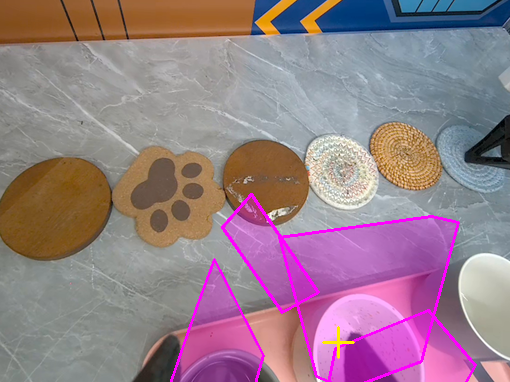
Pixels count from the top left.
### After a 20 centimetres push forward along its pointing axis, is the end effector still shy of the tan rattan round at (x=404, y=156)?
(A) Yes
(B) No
(A)

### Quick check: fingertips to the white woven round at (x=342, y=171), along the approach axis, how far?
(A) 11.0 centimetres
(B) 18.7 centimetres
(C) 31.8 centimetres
(C)

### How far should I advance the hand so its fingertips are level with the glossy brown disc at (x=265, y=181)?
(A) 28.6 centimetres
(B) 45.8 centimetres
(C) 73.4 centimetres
(A)

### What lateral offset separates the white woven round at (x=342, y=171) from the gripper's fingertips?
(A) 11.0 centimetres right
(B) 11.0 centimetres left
(A)

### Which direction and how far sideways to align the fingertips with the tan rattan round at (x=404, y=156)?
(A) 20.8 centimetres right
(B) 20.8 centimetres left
(A)

